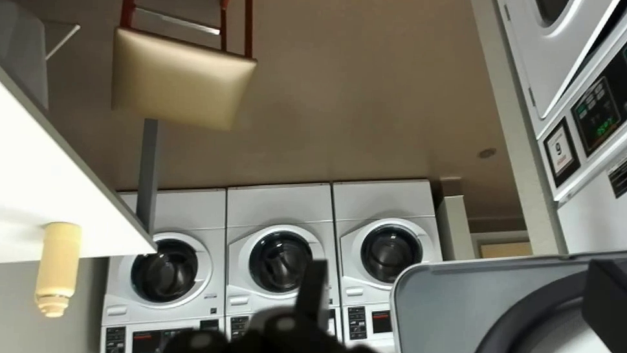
Question: Work out how long the yellow bottle is.
Answer: 0.31m

Question: Nearer to camera: the yellow bottle, or the grey-lined door panel?
Answer: the grey-lined door panel

Question: What's the straight distance from the stool near (181, 80) over to the table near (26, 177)?
Answer: 0.50m

